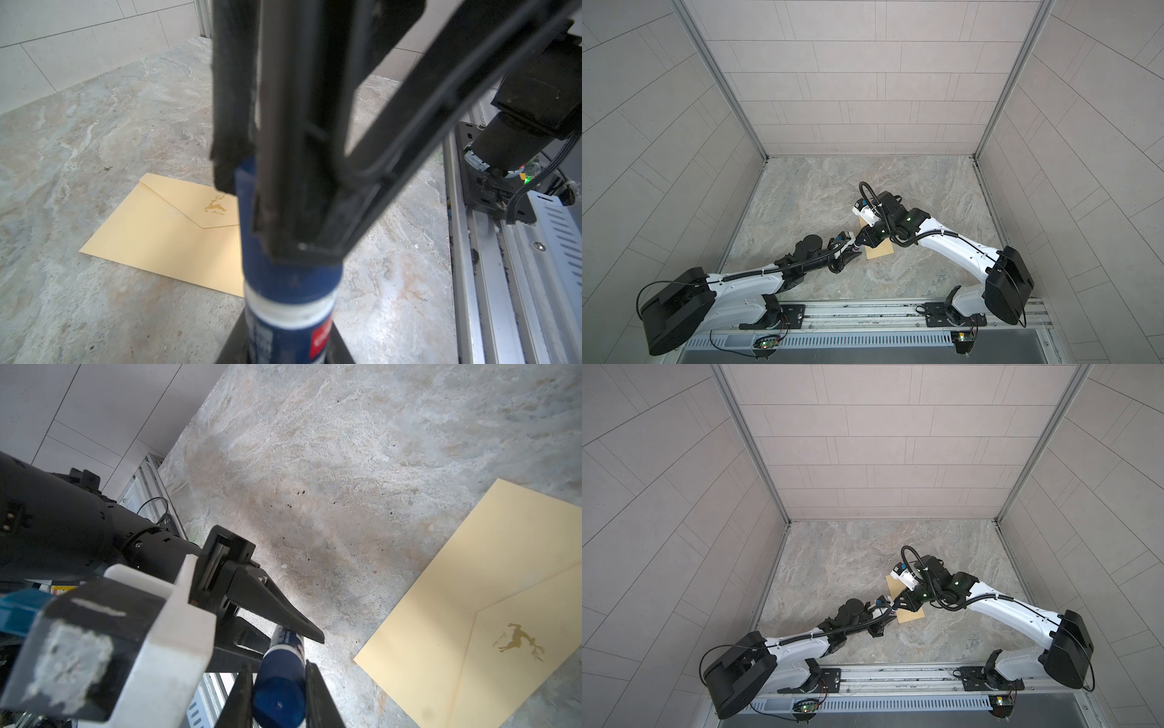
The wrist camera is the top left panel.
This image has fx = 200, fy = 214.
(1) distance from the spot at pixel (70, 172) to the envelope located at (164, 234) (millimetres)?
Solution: Estimated: 182mm.
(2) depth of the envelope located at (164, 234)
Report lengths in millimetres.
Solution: Depth: 224mm.
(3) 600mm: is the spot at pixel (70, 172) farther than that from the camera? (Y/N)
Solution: N
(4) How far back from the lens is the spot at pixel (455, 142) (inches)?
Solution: 13.6in from the camera.
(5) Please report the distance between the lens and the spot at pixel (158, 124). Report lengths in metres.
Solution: It's about 0.351m away.
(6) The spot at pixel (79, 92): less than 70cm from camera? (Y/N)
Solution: Y
